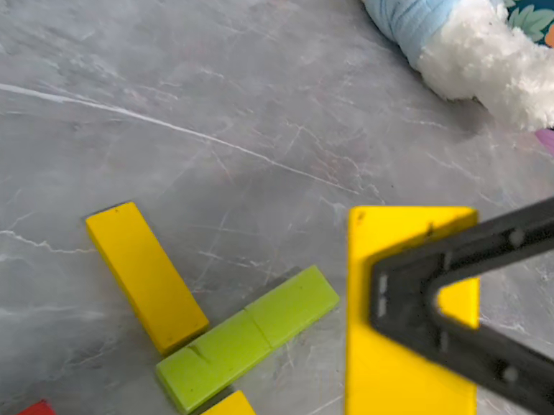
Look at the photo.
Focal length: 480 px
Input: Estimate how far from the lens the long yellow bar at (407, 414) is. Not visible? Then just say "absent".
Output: About 10.0 cm from the camera.
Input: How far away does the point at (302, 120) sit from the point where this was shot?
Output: Estimated at 42.9 cm.
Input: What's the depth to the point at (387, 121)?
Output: Close to 46.3 cm.
